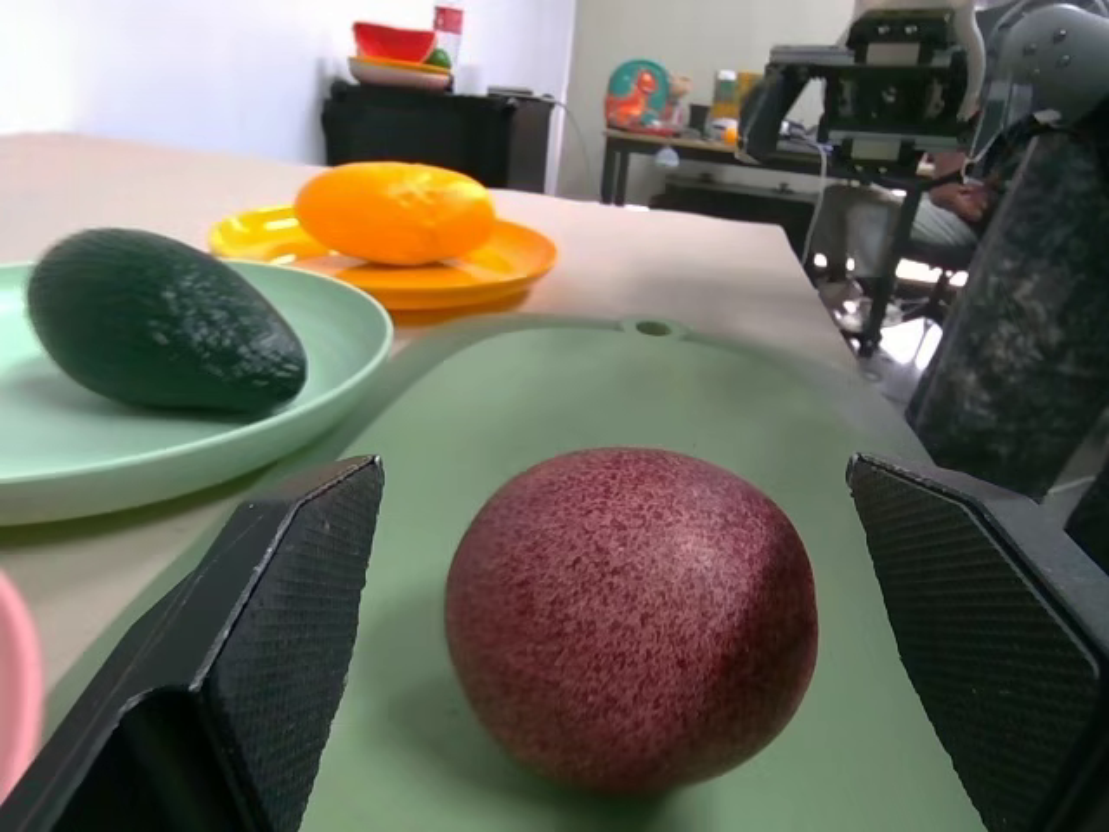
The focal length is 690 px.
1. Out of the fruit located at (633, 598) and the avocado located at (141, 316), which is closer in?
fruit
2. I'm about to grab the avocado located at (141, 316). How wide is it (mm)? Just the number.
55
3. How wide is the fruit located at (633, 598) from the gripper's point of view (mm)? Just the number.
60
